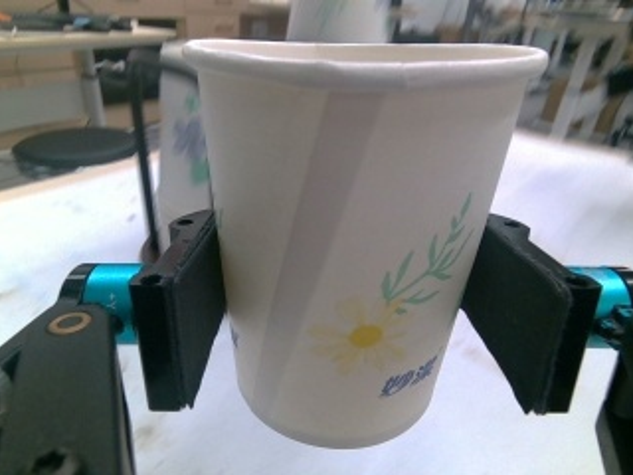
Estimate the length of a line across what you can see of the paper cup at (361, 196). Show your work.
Physical size ~ 8.8 cm
Endpoints: (356, 446), (365, 47)
Size in pixels = sqrt((365 - 356)**2 + (446 - 47)**2) = 399 px
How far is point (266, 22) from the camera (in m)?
2.464
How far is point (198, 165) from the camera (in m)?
0.218
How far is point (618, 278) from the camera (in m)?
0.079
